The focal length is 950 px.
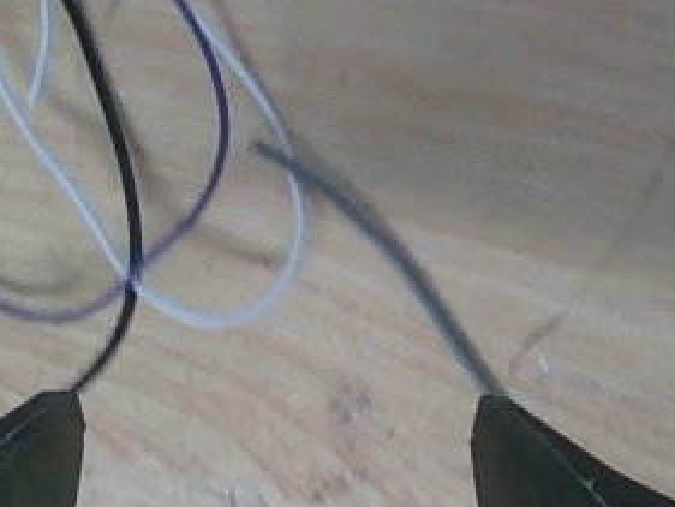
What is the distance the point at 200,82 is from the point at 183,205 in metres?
0.027

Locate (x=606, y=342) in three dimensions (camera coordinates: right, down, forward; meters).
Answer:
(0.056, 0.019, 0.198)

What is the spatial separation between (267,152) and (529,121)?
0.056 meters

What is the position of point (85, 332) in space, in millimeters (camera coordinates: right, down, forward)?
(-59, 19, 217)

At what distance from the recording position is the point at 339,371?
0.208 m

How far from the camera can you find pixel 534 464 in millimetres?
113

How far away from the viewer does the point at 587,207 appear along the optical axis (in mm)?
197

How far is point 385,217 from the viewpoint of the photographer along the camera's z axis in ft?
0.668

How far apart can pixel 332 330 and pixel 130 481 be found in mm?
61

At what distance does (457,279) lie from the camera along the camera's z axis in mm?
202

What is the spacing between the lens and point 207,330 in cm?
21.2

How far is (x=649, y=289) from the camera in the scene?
0.196m

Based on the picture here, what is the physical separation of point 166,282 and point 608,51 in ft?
0.348

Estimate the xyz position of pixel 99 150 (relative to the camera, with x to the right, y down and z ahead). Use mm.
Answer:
(-54, -23, 213)

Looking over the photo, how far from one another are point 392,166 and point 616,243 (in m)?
0.049

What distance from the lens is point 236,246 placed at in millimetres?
209

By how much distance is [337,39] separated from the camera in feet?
0.663

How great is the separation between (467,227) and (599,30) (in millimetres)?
47
